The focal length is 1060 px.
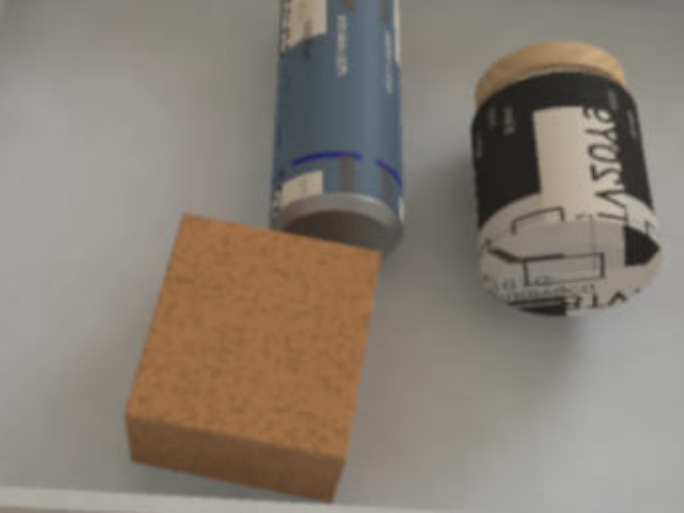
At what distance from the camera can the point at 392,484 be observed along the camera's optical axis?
1.301 ft

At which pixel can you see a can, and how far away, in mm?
(339,108), 419 mm

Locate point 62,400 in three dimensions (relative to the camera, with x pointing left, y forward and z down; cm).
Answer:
(10.6, 39.8, 5.5)

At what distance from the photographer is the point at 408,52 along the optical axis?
50.9 cm

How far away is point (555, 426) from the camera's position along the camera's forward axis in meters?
0.417

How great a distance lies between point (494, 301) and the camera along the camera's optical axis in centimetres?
44.3

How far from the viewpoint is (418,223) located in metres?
0.459

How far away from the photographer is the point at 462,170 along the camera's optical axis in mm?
476

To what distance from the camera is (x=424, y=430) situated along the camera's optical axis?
40.9 cm

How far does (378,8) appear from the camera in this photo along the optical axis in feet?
1.492
